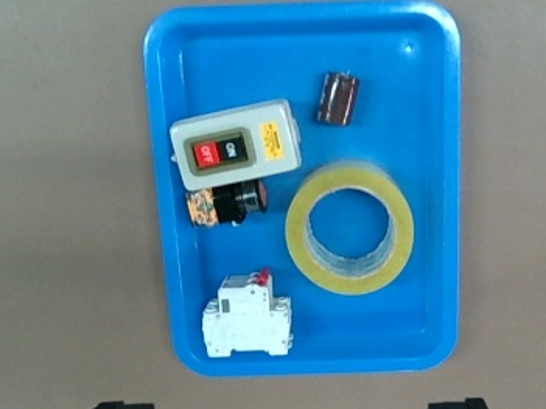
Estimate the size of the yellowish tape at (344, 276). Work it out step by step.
Actual span ≈ 11.5 cm
Edge pixels: (350, 162), (350, 294)
Span in the image = 294 - 162 = 132 px
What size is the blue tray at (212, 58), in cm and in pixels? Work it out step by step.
Actual span ≈ 32.9 cm
Edge pixels: (300, 4), (311, 372)
Span in the image = sqrt((311 - 300)^2 + (372 - 4)^2) = 368 px
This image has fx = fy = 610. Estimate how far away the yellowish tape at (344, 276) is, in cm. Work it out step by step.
Distance from the camera = focal length * actual span / span in the image = 610 * 11.5 / 132 = 53.1 cm
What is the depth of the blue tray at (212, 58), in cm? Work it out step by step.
Distance from the camera = focal length * actual span / span in the image = 610 * 32.9 / 368 = 54.5 cm
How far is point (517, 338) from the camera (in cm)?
58.8
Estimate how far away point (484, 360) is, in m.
0.593
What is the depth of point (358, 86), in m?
0.514
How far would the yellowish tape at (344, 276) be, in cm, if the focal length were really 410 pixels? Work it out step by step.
Distance from the camera = focal length * actual span / span in the image = 410 * 11.5 / 132 = 35.7 cm
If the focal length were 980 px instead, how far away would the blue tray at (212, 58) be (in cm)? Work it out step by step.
Distance from the camera = focal length * actual span / span in the image = 980 * 32.9 / 368 = 87.6 cm
